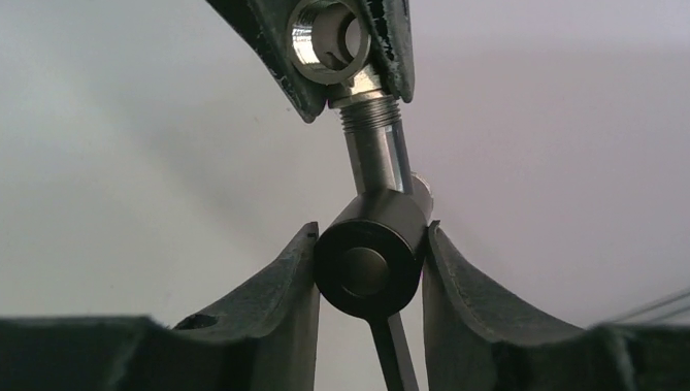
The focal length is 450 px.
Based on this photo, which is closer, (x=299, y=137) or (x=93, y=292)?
(x=93, y=292)

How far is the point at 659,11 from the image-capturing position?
21.90 inches

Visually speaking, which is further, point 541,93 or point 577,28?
point 541,93

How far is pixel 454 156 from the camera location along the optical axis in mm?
736

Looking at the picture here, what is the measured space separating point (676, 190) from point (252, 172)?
639mm

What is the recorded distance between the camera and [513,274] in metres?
0.809

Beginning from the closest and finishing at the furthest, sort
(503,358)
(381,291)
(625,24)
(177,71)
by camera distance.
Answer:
1. (503,358)
2. (381,291)
3. (177,71)
4. (625,24)

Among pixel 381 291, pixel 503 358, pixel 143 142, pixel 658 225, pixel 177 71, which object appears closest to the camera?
pixel 503 358

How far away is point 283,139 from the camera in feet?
1.998

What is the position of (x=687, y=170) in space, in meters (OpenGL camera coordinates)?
(0.524, 0.037, -0.636)

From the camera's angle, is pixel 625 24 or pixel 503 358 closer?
pixel 503 358

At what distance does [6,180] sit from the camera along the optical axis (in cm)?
34.8

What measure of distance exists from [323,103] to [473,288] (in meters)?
0.079

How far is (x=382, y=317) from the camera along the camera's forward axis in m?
0.125

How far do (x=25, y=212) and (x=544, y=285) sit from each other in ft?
2.536

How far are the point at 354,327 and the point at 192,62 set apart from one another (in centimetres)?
37.8

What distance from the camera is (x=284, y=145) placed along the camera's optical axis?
1.974 ft

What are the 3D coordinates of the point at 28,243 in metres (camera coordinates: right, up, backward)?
(-0.227, -0.035, -0.336)

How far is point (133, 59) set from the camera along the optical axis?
0.496m

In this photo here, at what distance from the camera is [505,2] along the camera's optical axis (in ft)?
1.993

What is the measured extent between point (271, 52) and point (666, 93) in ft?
2.240

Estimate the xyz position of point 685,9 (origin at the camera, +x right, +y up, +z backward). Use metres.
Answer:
(0.453, 0.247, -0.547)

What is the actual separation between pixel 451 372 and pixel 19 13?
51.2 centimetres
